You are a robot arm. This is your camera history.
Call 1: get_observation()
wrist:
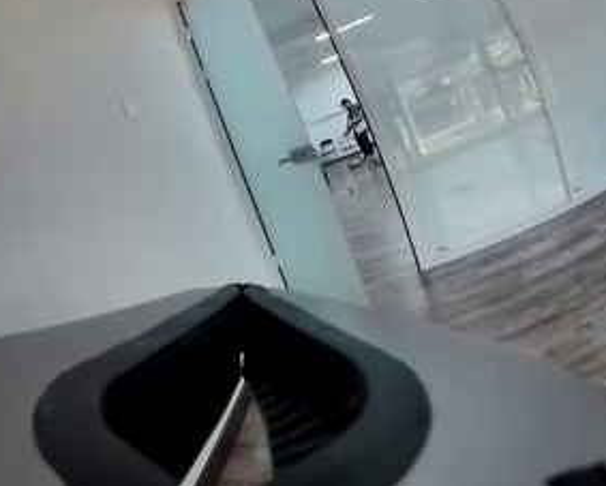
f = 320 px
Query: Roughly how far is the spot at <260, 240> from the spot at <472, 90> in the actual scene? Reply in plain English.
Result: Close to 5.6 ft.
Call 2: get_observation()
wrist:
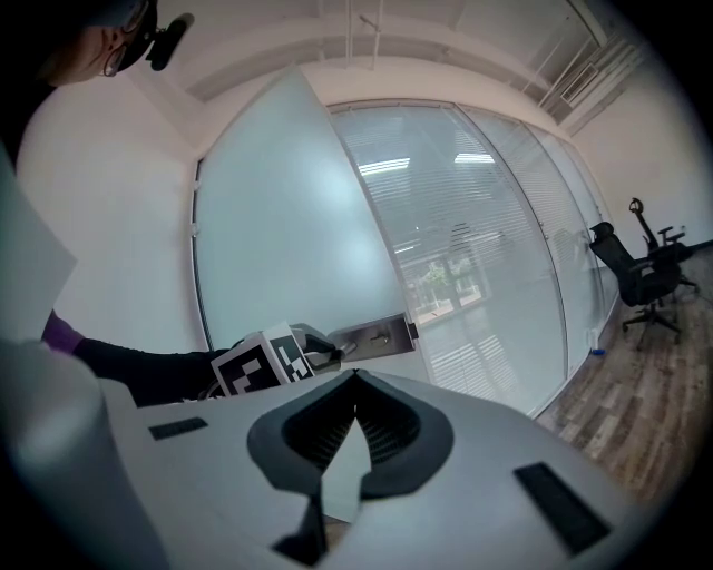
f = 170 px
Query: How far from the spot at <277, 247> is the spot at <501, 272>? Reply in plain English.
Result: Just about 3.7 ft.
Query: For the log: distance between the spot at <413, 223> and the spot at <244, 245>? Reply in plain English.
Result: Somewhere around 2.6 ft.
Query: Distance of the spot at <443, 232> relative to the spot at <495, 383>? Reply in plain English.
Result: That's roughly 2.7 ft.
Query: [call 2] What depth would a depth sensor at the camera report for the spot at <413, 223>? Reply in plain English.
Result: I'd estimate 2.4 ft.
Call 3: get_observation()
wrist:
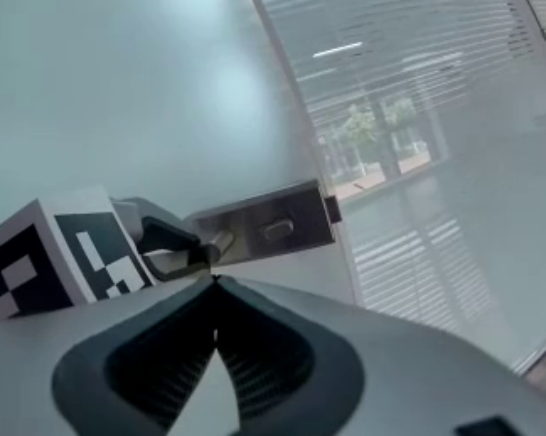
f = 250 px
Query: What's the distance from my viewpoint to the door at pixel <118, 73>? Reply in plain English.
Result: Its depth is about 1.4 ft.
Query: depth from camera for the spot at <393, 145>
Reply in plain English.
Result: Roughly 1.8 ft from the viewpoint.
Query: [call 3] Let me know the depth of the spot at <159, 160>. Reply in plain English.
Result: About 1.6 ft.
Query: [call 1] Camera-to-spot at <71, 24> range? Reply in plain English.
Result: I'd say 2.8 ft.
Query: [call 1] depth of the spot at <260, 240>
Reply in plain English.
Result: Estimated at 7.4 ft.
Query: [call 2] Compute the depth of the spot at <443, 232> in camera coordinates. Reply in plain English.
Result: I'd say 2.4 ft.
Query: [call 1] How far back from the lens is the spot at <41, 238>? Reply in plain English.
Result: Depth: 2.4 ft.
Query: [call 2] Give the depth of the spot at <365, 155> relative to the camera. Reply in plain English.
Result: I'd estimate 2.5 ft.
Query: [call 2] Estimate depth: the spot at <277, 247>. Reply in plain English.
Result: The camera is 2.3 ft from the spot at <277, 247>.
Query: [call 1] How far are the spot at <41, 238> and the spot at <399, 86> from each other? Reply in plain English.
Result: 6.5 ft
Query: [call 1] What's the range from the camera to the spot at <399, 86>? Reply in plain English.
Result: The depth is 6.1 ft.
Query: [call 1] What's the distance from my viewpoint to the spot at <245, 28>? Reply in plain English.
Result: It's 3.9 ft away.
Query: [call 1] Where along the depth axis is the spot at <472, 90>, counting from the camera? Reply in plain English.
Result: Roughly 6.0 ft from the viewpoint.
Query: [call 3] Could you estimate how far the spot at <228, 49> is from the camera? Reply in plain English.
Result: Close to 1.5 ft.
